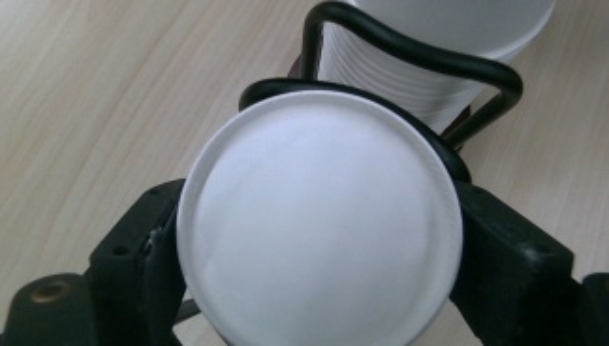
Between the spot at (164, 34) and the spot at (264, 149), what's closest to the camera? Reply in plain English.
It's the spot at (264, 149).

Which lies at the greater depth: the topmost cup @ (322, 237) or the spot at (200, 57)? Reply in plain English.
The spot at (200, 57) is deeper.

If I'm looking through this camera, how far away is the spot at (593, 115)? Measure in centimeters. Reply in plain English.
It's about 25.5 cm away.

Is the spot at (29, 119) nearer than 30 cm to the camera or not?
Yes.

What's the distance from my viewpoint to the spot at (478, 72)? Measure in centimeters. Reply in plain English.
11.4 cm.

